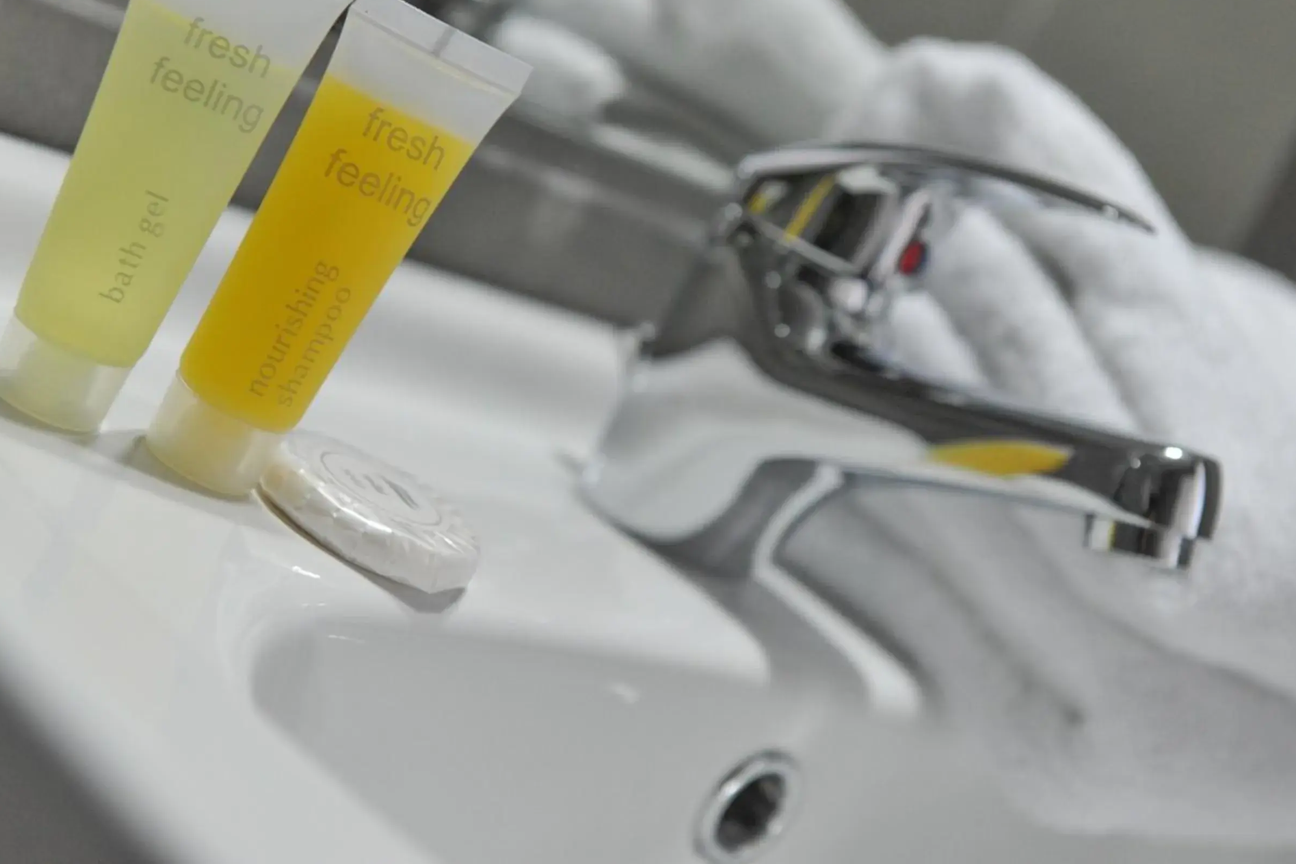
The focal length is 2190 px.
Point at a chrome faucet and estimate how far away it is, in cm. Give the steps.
Position in the image: (836, 387)
Edges: (641, 339), (1215, 465)
Span in the image = sqrt((1215 - 641)**2 + (465 - 339)**2) = 588 px
Physical span ~ 14.0 cm
Depth = focal length * physical span / span in the image = 2190 * 14.0 / 588 = 52.1 cm
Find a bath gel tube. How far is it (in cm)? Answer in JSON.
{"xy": [163, 145], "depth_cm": 38.2}
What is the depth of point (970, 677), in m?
0.570
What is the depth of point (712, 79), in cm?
64.8
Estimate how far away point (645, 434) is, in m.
0.556
